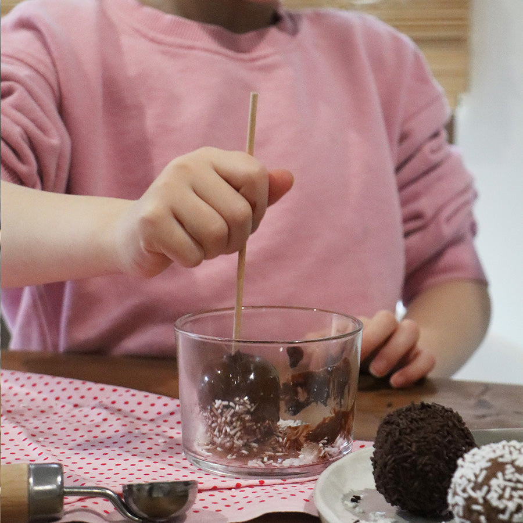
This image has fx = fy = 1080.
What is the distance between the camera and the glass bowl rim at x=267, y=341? The glass bowl rim at x=267, y=341 sits about 49.4 centimetres away.
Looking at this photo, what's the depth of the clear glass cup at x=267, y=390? 49.2 centimetres.
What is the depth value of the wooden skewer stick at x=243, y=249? Around 54.7 centimetres.
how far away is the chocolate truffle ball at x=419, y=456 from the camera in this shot It's 44.6 centimetres away.
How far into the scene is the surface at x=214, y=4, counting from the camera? Roughly 81.7 centimetres from the viewpoint.
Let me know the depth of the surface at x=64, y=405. About 59.5 centimetres from the camera.
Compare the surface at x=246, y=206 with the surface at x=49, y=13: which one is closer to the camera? The nearer one is the surface at x=246, y=206.
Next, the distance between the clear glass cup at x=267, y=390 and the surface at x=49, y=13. Roughly 40.2 centimetres in a straight line.
